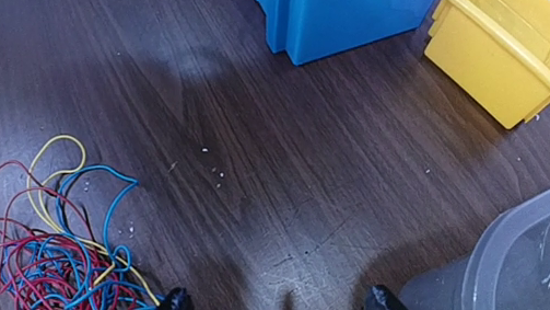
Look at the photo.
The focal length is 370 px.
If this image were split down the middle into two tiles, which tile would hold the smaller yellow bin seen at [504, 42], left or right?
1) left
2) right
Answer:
2
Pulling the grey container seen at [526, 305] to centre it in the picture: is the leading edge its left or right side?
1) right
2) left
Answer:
2
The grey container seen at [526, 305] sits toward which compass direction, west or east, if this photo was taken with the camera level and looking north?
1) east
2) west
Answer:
1
